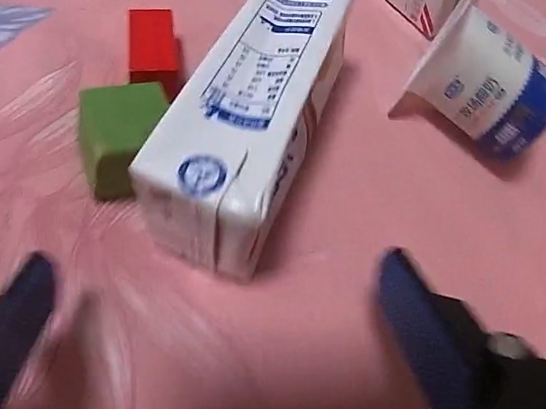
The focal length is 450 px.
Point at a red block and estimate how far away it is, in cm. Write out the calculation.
Pixel: (151, 43)
Endpoints: (128, 54), (181, 54)
Span in the image = 181 - 128 = 53 px
Actual span ≈ 2.1 cm
Depth = focal length × actual span / span in the image = 450 × 2.1 / 53 = 17.8 cm
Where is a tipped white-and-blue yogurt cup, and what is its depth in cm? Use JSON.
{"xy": [485, 84], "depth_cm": 15.5}
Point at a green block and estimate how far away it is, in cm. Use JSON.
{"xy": [118, 127], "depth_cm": 14.0}
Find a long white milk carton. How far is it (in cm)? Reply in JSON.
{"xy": [252, 120], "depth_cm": 12.4}
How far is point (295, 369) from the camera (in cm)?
12.1
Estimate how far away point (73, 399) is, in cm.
10.9
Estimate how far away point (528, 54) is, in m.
0.157
